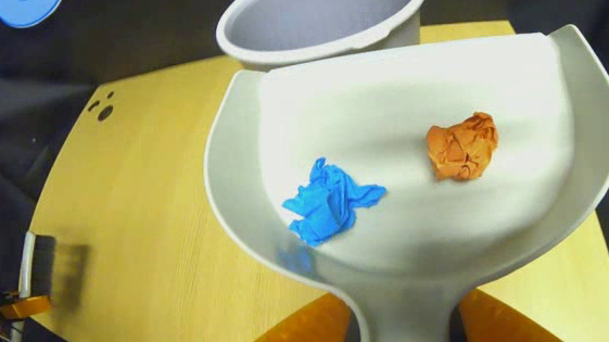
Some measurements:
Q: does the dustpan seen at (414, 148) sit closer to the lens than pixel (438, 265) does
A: no
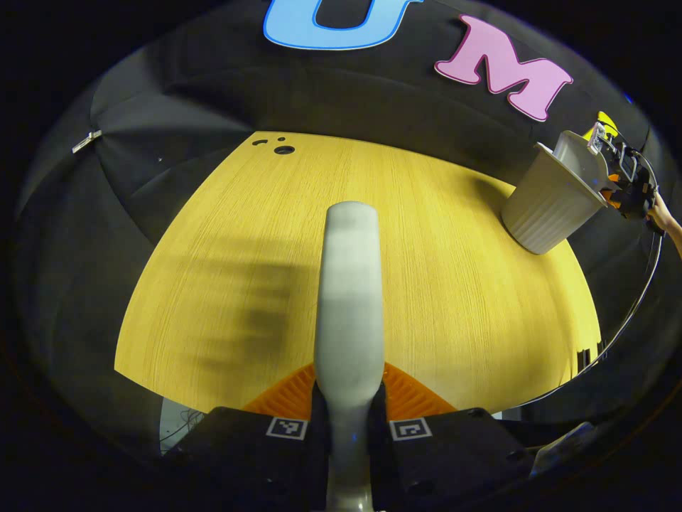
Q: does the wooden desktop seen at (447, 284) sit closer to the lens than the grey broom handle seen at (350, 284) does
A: no
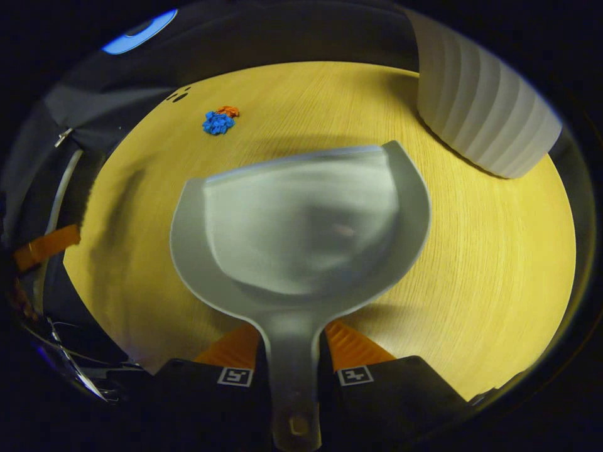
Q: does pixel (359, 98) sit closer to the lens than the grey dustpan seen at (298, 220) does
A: no
